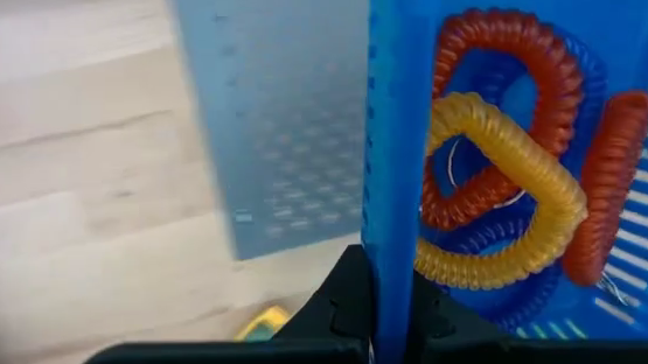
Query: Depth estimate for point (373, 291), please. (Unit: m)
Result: 0.081 metres
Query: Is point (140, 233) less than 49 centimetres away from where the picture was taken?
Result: yes
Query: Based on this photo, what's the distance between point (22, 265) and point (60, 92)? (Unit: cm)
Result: 14.5 centimetres
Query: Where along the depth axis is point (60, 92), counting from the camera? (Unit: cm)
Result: 30.3 centimetres
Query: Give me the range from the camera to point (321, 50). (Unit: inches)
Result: 13.0 inches
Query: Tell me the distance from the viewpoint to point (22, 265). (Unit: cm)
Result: 31.1 centimetres
